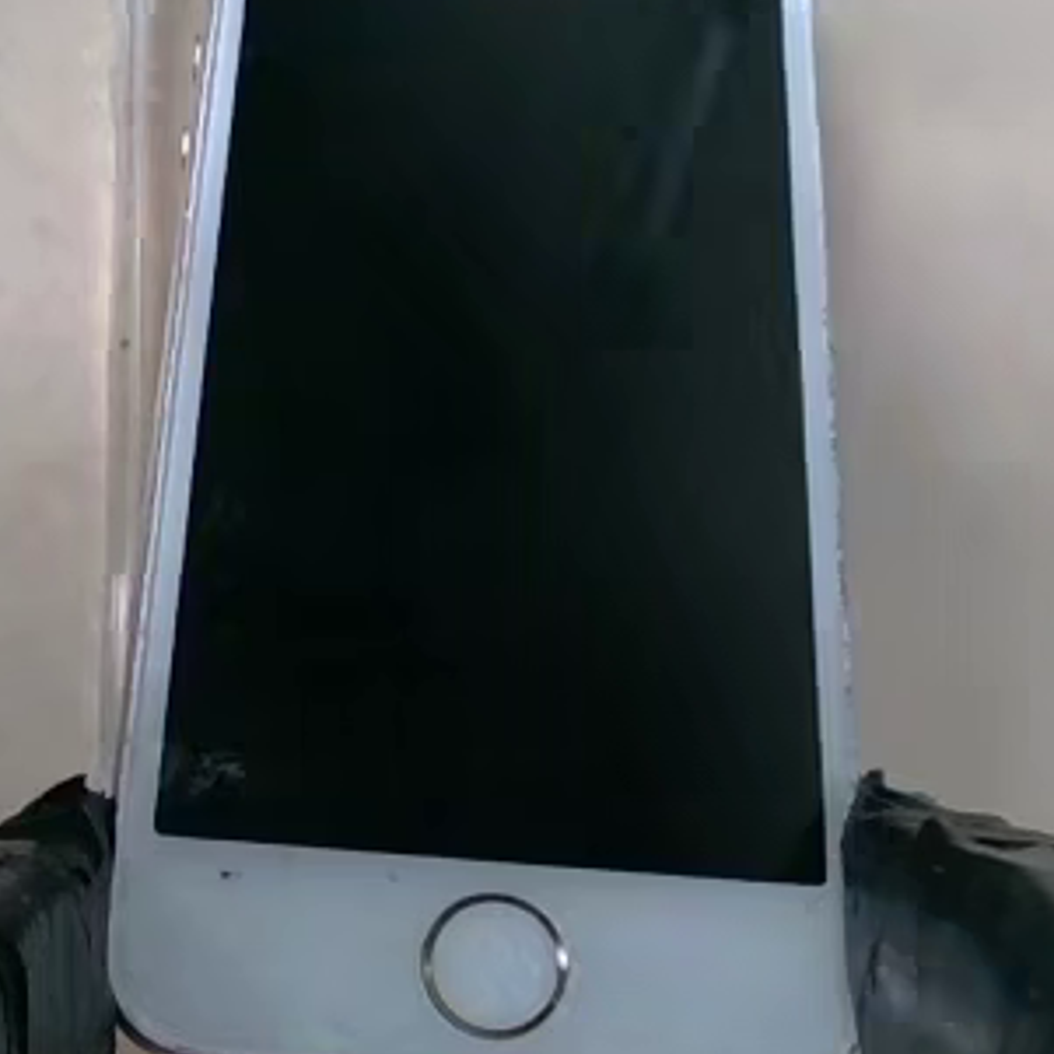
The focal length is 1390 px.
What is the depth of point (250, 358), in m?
0.108
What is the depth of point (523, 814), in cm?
10.0
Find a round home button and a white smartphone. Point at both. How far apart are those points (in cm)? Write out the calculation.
Round home button: at (491, 961), depth ≈ 9.7 cm
White smartphone: at (484, 793), depth ≈ 10.0 cm
Gap across the image ≈ 1.2 cm
Depth gap = 10.0 - 9.7 = 0.3 cm
Distance = sqrt(gap across the image^2 + depth gap^2) = sqrt(1.2^2 + 0.3^2) = 1.2 cm
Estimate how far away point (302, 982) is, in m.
0.097
